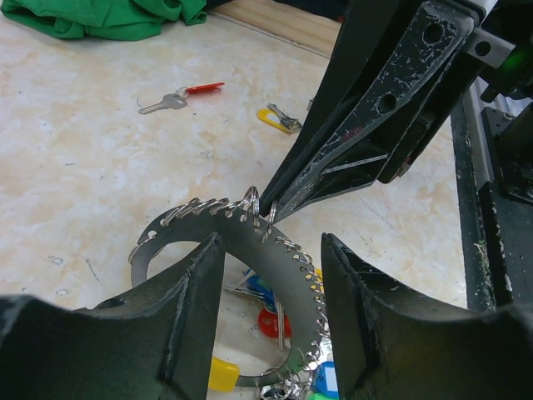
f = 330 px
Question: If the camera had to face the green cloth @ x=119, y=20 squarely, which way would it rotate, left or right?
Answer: left

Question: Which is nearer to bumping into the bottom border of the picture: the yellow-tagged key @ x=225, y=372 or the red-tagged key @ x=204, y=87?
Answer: the yellow-tagged key

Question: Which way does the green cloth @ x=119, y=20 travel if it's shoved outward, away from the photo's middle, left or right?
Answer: left

